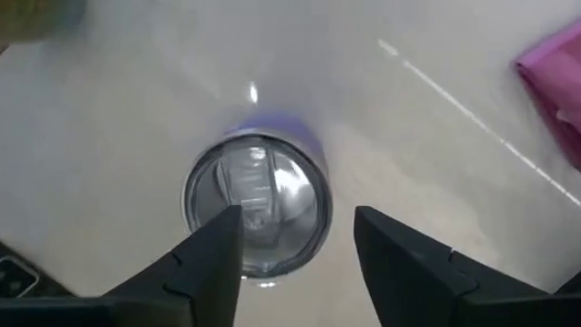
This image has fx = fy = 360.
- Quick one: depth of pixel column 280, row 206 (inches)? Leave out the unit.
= 9.3
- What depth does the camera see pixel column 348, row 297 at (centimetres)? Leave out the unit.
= 36.3
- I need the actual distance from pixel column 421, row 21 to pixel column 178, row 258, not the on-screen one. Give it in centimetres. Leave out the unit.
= 29.8
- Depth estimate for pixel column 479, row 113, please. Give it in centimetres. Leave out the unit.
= 31.6
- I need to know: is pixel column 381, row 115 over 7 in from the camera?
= Yes.
